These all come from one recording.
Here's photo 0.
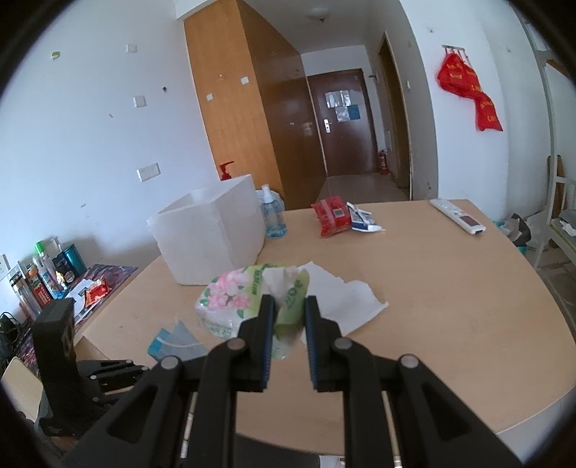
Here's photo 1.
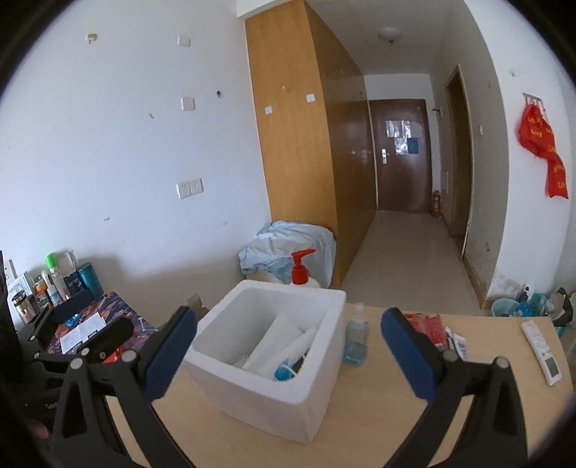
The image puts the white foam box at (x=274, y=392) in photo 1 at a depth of 6.5 in.
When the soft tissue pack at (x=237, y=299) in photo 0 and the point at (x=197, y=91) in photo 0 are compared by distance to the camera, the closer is the soft tissue pack at (x=237, y=299) in photo 0.
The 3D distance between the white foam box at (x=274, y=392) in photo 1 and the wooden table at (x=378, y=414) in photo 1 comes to 8.1 in.
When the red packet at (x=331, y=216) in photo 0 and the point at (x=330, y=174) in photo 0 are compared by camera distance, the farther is the point at (x=330, y=174) in photo 0.
